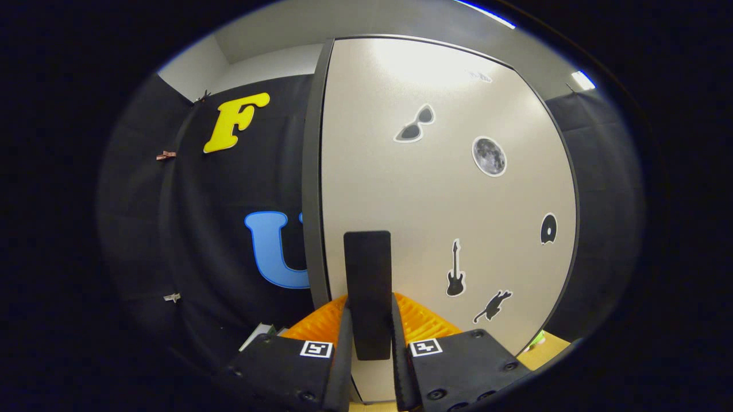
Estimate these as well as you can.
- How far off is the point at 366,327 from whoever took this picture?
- 10.5 cm.
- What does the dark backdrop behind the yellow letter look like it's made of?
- Black fabric
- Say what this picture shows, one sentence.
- A fisheye view from a gripper holding a black block up to a pale panel with stickers, with big colored letters on a dark backdrop to the left.
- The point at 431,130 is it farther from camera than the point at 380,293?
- Yes.
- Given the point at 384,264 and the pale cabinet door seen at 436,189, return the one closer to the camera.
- The point at 384,264.
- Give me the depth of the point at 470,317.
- 14.3 cm.
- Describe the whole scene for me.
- A gripper with orange fingers is holding a black rectangular object in front of a pale, flat panel with stickers on it, including sunglasses, a moon, a guitar and a cat-like animal. To the left, a yellow letter F and a blue letter U are on a dark backdrop. Black material also hangs on the right, and ceiling lights show at the top.
